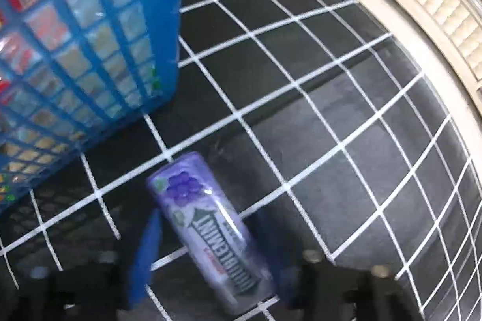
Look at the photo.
depth reading for the purple gum pack: 101 millimetres.
the purple gum pack aperture needed: 28 millimetres.
the black grid mat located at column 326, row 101 ↔ the purple gum pack located at column 212, row 227 distance: 109 millimetres.
